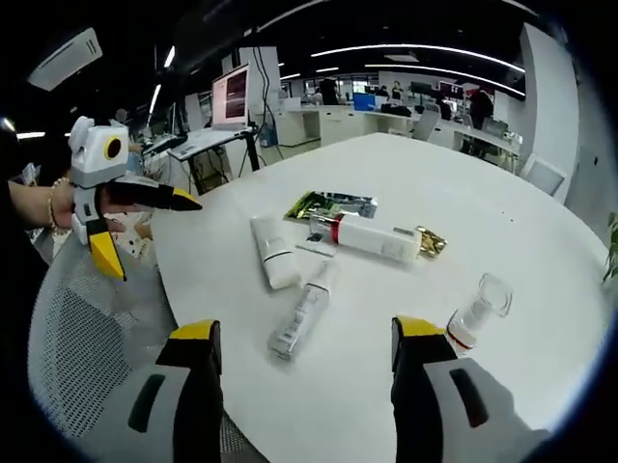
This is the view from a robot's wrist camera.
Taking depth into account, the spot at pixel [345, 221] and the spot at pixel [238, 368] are 236mm apart.
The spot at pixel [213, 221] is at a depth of 408mm.
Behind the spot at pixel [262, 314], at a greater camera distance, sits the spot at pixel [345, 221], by 66mm.
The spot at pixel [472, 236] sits 286mm from the camera.
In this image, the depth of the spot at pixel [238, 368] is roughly 169mm.
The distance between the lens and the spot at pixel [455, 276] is 229mm.
